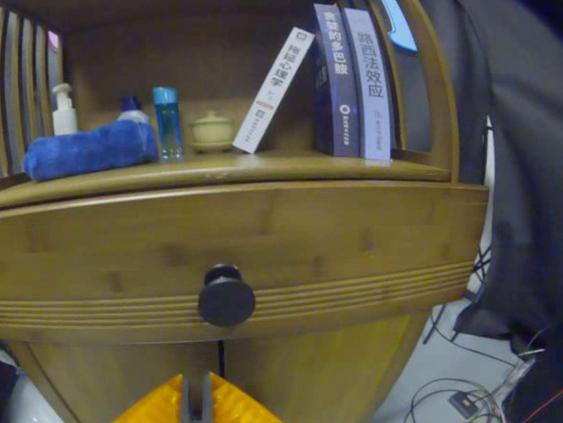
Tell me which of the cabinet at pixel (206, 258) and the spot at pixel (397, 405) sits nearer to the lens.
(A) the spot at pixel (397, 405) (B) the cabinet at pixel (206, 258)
B
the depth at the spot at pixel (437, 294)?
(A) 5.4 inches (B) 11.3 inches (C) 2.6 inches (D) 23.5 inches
B
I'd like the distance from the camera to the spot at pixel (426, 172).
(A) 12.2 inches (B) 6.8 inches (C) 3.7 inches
A
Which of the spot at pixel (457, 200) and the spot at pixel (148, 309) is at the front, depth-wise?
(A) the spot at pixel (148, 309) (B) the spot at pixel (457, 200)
A
